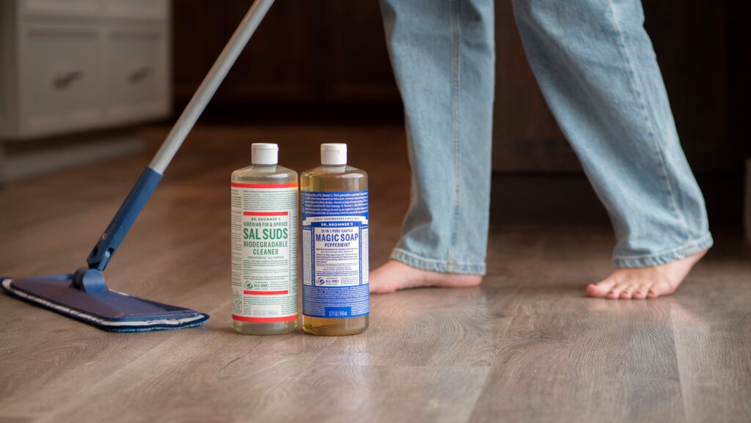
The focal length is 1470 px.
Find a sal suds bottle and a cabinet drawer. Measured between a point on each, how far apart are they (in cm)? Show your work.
Sal suds bottle: pixel (263, 245), depth ≈ 184.6 cm
Cabinet drawer: pixel (59, 79), depth ≈ 357.3 cm
Gap in the image plane ≈ 72.7 cm
Depth gap = 357.3 − 184.6 = 172.7 cm
Straight-line distance = √(gap in the image plane² + depth gap²) = √(72.7² + 172.7²) = 187.4 cm
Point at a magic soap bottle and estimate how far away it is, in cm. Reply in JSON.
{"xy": [335, 245], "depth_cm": 185.8}
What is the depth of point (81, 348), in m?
1.831
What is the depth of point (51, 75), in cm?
353.4
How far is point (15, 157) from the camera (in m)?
3.497
